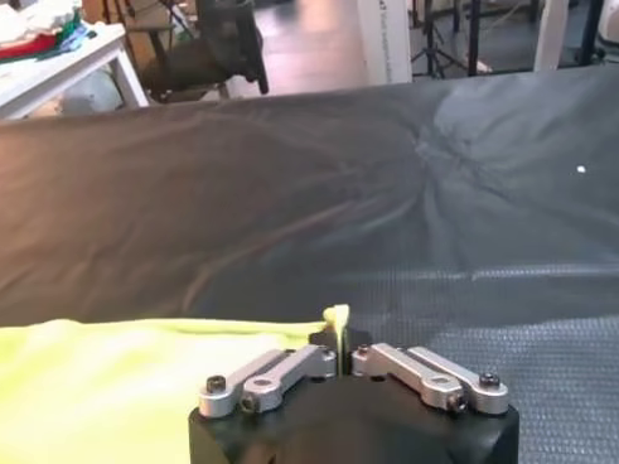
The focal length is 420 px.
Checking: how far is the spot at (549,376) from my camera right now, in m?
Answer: 0.192m.
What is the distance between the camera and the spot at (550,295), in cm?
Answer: 22.5cm.
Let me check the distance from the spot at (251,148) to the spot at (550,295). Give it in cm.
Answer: 29.5cm.
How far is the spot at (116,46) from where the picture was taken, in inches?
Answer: 43.2in.
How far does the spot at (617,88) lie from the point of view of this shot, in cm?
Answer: 36.7cm.
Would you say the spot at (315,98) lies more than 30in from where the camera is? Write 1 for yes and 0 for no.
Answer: 0
